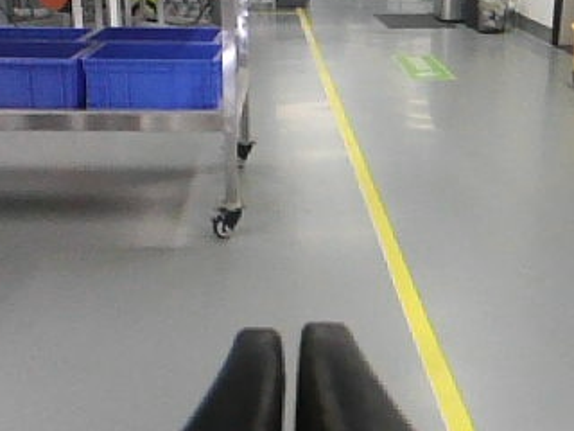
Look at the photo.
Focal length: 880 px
(1) How far away from the viewer does point <182, 363> sit (m)?
Solution: 1.93 m
(2) Quick one: depth of point <381, 307> (m)?
Solution: 2.28 m
(3) Point <99, 214> is how far from the camera (m)?
Solution: 2.76 m
